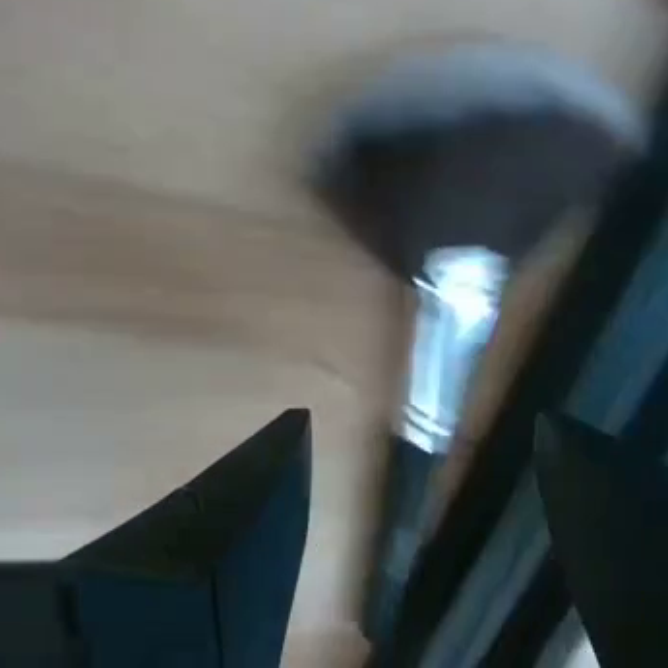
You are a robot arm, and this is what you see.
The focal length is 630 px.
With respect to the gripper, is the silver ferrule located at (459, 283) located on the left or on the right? The silver ferrule located at (459, 283)? right.
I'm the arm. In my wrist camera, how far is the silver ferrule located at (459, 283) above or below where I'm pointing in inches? Roughly 0.6 in up.
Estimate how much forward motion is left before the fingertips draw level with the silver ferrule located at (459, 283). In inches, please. About 1.4 in.
